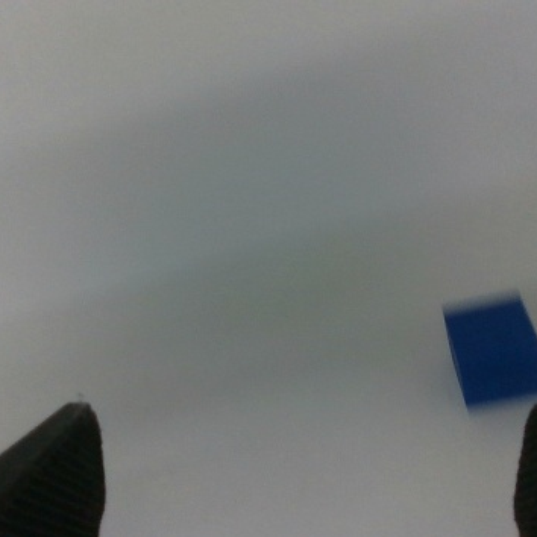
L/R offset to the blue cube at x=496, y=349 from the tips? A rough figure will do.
123 mm right
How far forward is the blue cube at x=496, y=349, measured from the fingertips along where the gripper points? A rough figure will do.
around 263 mm
